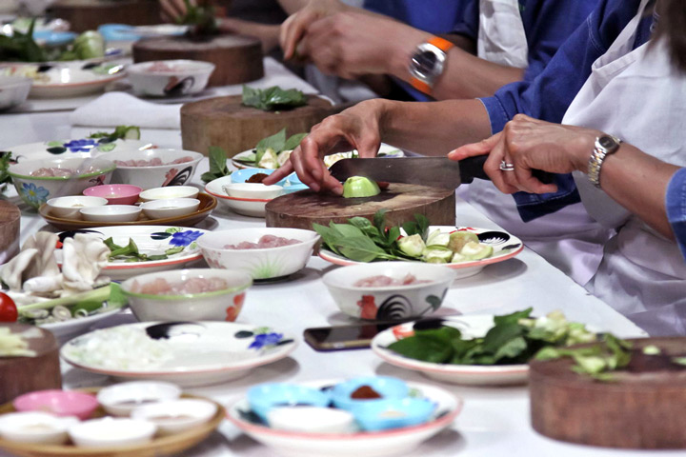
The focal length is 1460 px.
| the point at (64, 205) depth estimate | 2.06 m |
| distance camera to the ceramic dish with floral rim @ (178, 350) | 1.50 m |
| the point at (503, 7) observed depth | 2.82 m |
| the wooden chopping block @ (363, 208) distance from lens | 1.96 m |
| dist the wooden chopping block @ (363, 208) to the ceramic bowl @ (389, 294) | 0.40 m |
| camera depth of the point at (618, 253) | 2.13 m |
